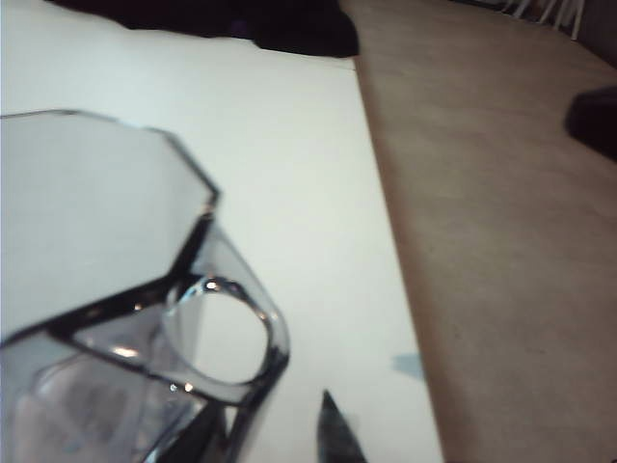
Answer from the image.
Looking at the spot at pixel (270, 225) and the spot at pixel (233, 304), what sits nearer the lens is the spot at pixel (233, 304).
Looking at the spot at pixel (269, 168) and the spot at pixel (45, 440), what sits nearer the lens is the spot at pixel (45, 440).
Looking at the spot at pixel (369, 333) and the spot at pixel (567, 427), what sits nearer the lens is the spot at pixel (369, 333).
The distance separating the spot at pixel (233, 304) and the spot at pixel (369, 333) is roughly 6.9 cm.
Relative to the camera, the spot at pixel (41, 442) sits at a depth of 15.3 cm.
